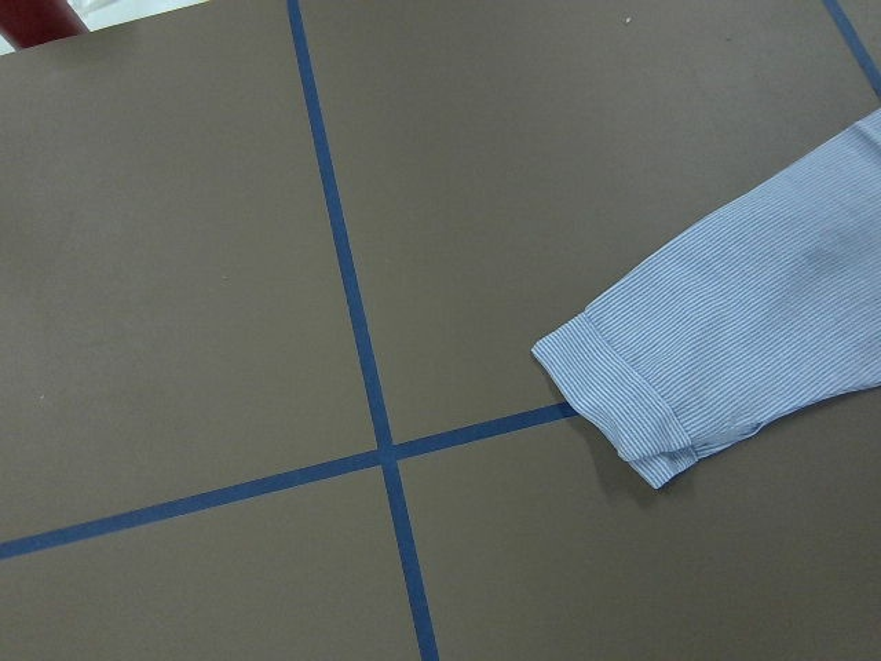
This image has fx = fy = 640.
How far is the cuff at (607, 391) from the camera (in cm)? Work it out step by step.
Real size ~ 11.3 cm
Edge pixels: (554, 332), (680, 472)
Size in the image = sqrt((680 - 554)**2 + (472 - 332)**2) = 188 px
Depth = focal length * real size / size in the image = 640 * 11.3 / 188 = 38.5 cm
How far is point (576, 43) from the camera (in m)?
0.486
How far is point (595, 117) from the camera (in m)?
0.464
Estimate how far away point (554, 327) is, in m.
0.418
